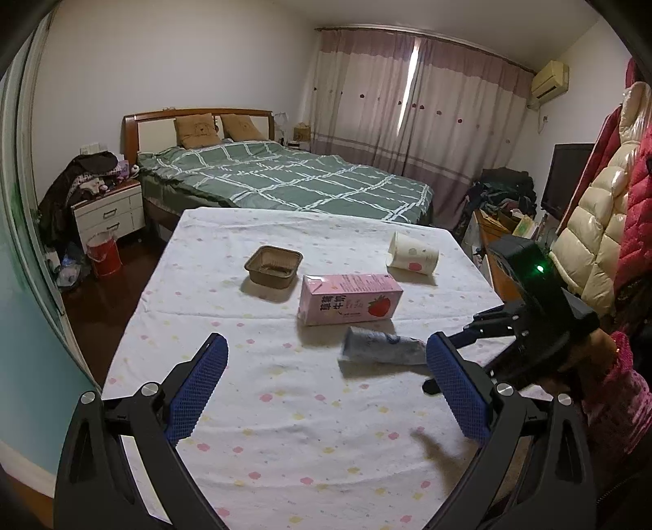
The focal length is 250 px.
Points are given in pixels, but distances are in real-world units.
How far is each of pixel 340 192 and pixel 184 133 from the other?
5.146 ft

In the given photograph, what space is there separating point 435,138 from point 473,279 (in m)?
2.836

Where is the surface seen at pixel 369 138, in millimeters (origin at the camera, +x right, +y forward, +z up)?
(606, 2921, 1698)

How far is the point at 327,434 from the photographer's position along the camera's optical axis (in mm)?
186

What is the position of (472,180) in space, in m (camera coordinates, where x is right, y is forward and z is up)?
(1.808, 2.518, 1.071)

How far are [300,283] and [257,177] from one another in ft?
4.376

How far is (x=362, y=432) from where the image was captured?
19.1 centimetres

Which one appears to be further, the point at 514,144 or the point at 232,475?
the point at 514,144

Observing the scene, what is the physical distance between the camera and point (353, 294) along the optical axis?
284 millimetres

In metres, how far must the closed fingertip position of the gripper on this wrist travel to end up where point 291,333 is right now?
0.160

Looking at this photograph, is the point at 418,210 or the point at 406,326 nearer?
the point at 406,326

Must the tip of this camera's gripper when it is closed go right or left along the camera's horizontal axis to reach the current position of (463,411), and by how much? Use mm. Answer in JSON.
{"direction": "right", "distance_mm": 51}

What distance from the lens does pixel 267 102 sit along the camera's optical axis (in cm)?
260.5

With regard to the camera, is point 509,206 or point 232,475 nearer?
point 232,475

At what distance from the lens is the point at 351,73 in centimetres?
260.6

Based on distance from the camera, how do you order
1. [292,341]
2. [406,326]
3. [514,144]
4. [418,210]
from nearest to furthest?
1. [292,341]
2. [406,326]
3. [418,210]
4. [514,144]

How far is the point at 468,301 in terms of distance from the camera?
39.3 cm

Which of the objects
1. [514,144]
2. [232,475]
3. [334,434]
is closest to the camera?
[232,475]

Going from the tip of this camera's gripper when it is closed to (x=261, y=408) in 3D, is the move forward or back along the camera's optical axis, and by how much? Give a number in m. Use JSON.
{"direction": "forward", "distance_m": 0.067}

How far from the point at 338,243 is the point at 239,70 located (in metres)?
2.796

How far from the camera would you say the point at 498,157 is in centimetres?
229.7

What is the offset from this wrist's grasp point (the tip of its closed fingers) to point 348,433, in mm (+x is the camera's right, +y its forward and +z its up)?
(23, 58, -113)

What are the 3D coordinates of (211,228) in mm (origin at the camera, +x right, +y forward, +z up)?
(-214, 443, 77)

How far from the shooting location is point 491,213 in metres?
1.824

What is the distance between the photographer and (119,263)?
1.308 meters

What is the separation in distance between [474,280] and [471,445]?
36.6 centimetres

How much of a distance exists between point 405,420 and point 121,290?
1.660 metres
